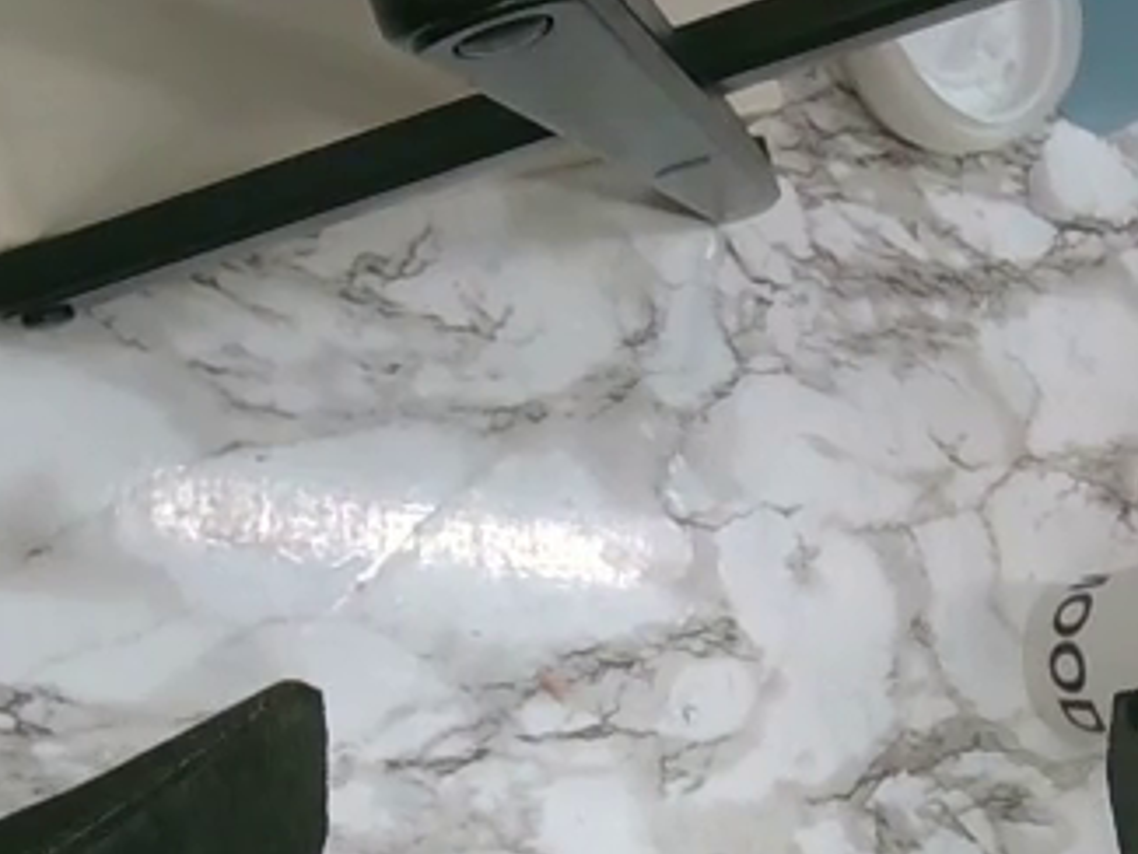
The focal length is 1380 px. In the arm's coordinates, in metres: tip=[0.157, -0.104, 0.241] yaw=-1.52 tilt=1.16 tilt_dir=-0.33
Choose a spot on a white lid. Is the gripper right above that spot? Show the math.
White lid: pixel (971, 82)
Spot straight below the gripper: (118, 731)
Gap right in the picture: about 0.268 m
Gap up in the picture: about 0.237 m
Picture right, in the arm's axes = (cos(yaw), sin(yaw)) = (cos(-1.52), sin(-1.52)) = (0.051, -0.999)
Picture up, in the arm's axes = (-sin(yaw), cos(yaw)) = (0.999, 0.051)
Move = gap right * picture right + gap up * picture up = 0.268 * (0.051, -0.999) + 0.237 * (0.999, 0.051) = (0.250, -0.256) m
Target = tip + move = (0.157, -0.104) + (0.250, -0.256) = (0.407, -0.360) m
Distance to move = sqrt(0.250^2 + (-0.256)^2) = 0.358 m
Lined up (within 0.02 m)? 0.358 >= 0.02, so no
